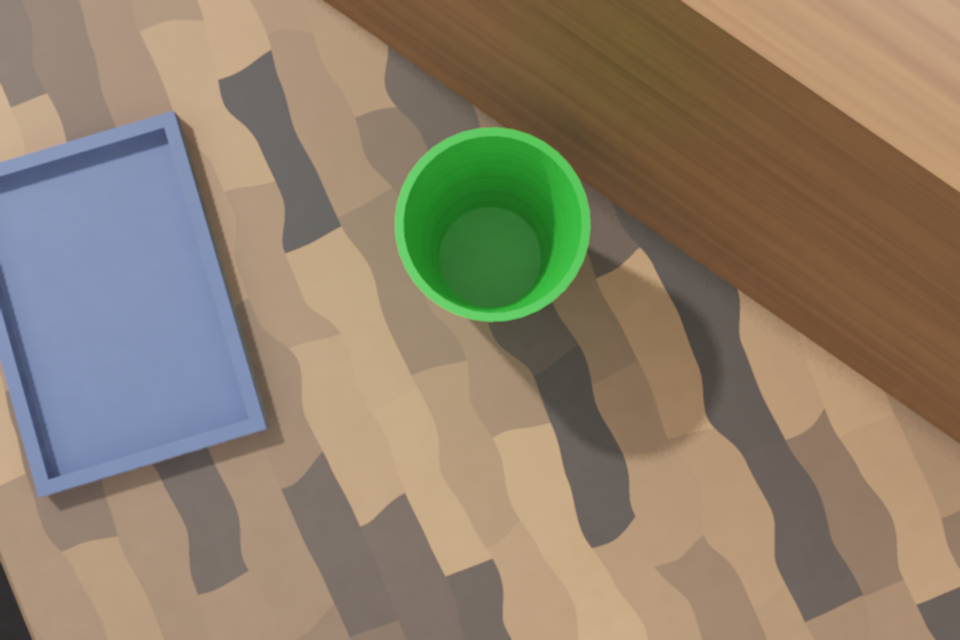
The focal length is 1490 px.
(1) please estimate depth for the cup at <492, 224>
Report lengths in cm.
Solution: 62.9
(2) Estimate the distance from the camera to the tray at <117, 308>. Report lengths in cm.
Solution: 62.7
(3) From the viewpoint of this shot, is the spot at <462, 74> under 140 cm away? (Y/N)
Solution: Y
(4) How far into the scene is the spot at <6, 10>, counting from the camera, in cm?
Solution: 64.0
(5) The cup at <492, 224> and the tray at <117, 308>: distance, in cm?
Solution: 16.2
(6) Give the depth of the spot at <702, 506> relative to the camera. Report lengths in cm.
Solution: 62.4
